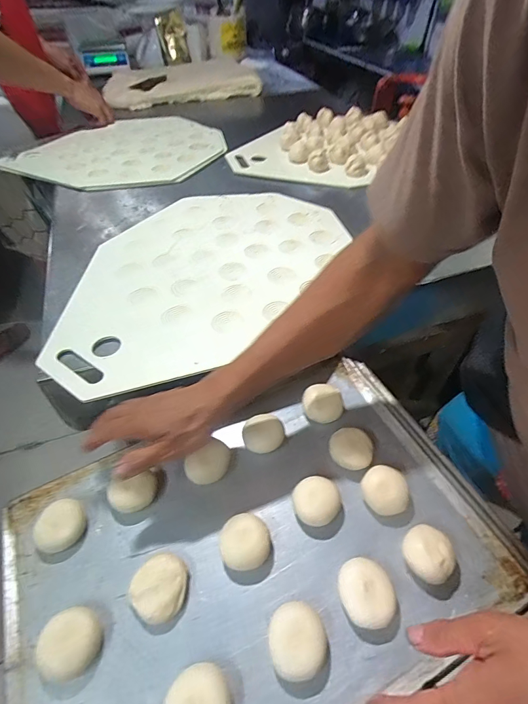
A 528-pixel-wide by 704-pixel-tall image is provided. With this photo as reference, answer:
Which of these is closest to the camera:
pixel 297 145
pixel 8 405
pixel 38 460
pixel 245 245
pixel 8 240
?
pixel 245 245

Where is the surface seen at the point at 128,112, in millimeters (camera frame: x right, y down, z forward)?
(-388, -683, 1048)

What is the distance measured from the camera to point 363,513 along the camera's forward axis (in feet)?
1.30

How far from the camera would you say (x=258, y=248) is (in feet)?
2.00

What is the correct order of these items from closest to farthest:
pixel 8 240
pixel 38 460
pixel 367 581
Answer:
pixel 367 581
pixel 8 240
pixel 38 460

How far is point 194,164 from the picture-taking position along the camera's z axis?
32.41 inches

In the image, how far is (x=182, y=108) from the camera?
1107 mm

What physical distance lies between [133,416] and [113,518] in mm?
121

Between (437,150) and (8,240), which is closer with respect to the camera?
(437,150)

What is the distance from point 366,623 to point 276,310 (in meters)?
0.35

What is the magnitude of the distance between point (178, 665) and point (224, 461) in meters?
0.18

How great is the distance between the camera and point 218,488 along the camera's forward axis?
421mm

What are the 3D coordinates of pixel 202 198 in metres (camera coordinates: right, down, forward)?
(-0.118, -0.295, 0.708)

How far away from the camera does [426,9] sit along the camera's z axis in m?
2.02

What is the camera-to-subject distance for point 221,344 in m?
0.47

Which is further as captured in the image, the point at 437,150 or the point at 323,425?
the point at 323,425

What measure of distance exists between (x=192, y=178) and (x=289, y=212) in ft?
0.87

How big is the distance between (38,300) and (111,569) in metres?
1.80

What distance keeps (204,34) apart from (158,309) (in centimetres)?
149.3

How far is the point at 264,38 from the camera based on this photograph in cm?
223.4

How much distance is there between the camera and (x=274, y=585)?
36.0 cm

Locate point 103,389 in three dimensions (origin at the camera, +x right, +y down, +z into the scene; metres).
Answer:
(-0.183, 0.042, 0.419)

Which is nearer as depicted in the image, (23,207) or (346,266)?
(346,266)
